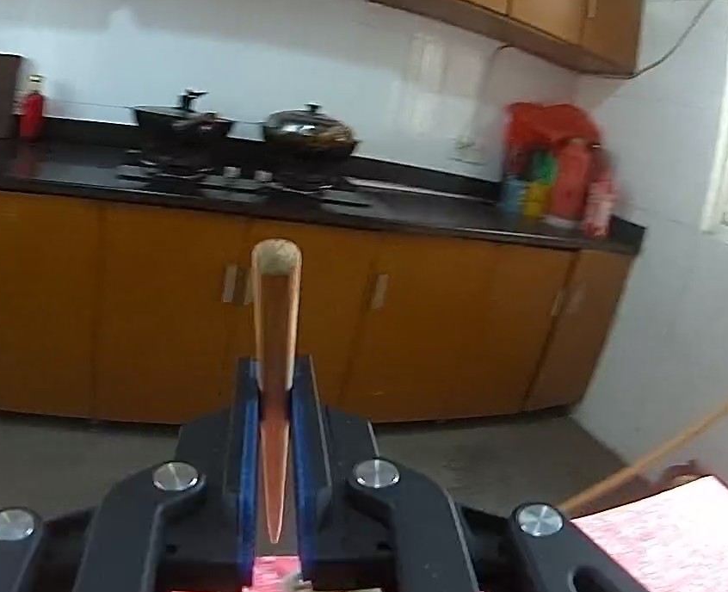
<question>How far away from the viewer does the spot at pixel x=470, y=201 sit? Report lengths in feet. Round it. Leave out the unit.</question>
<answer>7</answer>
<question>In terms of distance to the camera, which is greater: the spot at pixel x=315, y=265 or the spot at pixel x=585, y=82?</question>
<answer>spot at pixel x=585, y=82</answer>
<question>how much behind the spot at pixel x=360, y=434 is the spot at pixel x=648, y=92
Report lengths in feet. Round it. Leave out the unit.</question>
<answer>6</answer>
